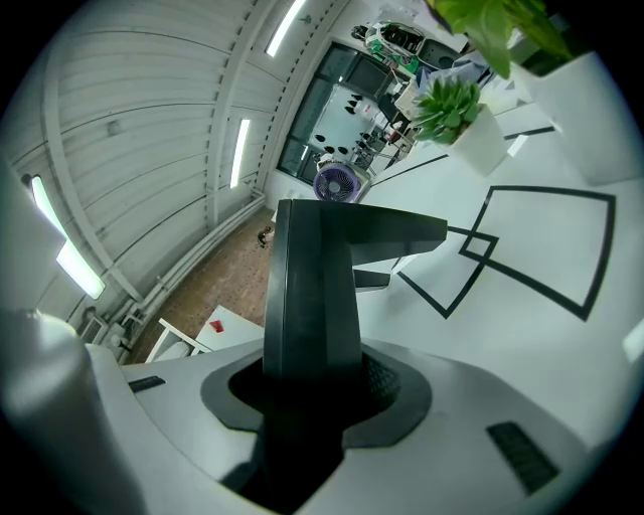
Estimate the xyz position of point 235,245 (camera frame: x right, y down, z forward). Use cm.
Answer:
(-174.9, -30.8, 297.4)

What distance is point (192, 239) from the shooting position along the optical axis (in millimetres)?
2407

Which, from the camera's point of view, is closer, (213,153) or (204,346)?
(204,346)

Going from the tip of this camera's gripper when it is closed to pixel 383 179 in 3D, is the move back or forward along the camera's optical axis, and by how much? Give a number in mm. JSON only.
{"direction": "forward", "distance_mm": 269}

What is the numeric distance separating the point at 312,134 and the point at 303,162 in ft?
2.386

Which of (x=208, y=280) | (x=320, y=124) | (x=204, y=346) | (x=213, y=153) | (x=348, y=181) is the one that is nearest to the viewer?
(x=348, y=181)

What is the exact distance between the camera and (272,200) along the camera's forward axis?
399.8cm

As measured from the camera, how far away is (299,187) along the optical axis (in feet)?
11.952

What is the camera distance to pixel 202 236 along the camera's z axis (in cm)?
268.2

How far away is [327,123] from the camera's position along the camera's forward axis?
9.128ft

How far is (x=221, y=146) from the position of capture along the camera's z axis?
167.6cm

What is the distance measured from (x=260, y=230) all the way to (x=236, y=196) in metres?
1.003

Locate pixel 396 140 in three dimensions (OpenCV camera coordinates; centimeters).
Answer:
(127.8, -196.7, 193.9)

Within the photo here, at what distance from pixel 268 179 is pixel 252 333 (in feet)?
12.023

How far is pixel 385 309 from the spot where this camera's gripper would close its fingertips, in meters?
0.077

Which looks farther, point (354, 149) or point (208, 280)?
point (354, 149)

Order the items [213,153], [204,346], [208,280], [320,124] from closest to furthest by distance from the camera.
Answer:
[204,346] < [213,153] < [208,280] < [320,124]

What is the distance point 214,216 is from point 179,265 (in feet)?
3.739

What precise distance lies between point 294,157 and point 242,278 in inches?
124.09

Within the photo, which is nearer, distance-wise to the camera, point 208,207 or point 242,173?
point 208,207

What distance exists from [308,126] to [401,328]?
4259 millimetres

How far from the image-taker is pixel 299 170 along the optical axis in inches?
142.20

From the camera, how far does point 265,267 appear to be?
3.006m

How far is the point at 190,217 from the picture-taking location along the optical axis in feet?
6.867

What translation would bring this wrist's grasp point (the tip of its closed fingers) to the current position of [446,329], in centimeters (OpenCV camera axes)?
(8.3, -1.2, -3.6)

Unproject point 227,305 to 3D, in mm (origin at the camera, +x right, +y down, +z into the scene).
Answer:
(-1484, 733, 2218)

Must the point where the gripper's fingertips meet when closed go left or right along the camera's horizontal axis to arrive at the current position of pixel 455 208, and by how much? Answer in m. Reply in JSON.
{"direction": "right", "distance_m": 0.128}
